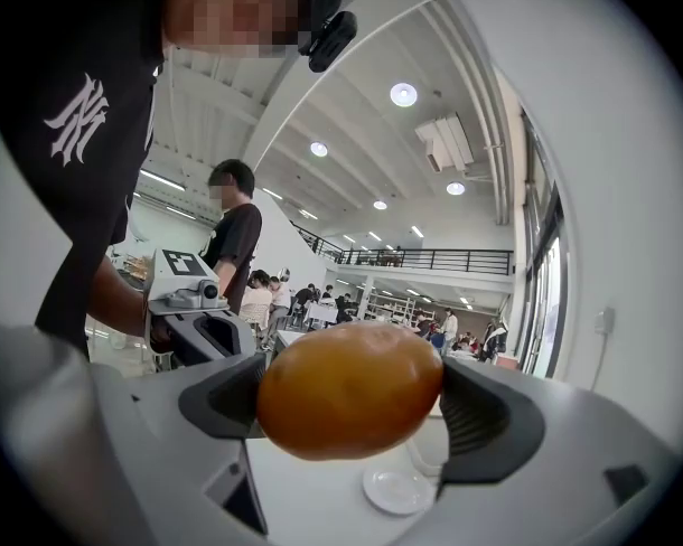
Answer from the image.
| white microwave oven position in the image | Not in the image |
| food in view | True |
